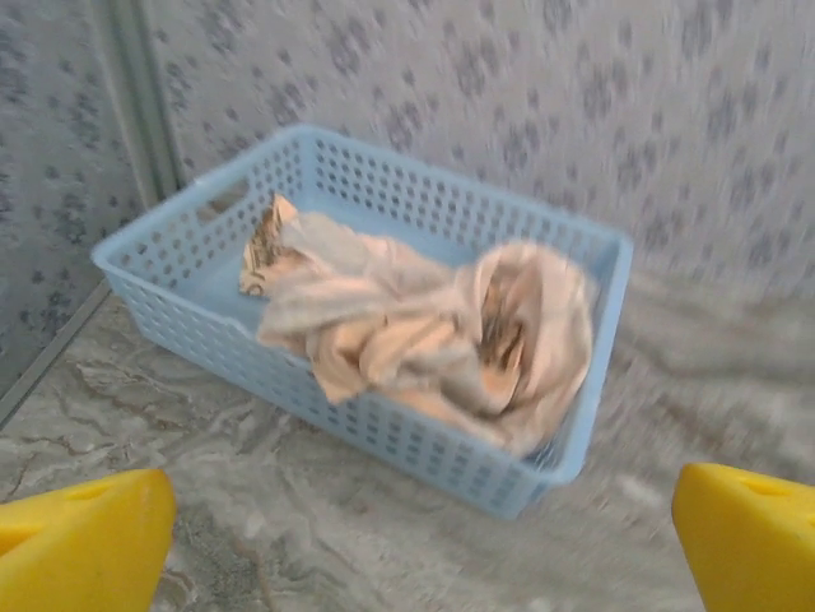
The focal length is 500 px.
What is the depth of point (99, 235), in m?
0.475
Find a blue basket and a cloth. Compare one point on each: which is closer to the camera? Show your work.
Blue basket: at (171, 264), depth: about 38.7 cm
Cloth: at (405, 332), depth: about 24.4 cm
Comparison: 24.4 < 38.7
Closer: cloth
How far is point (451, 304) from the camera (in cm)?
30.4
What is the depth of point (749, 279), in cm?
54.3
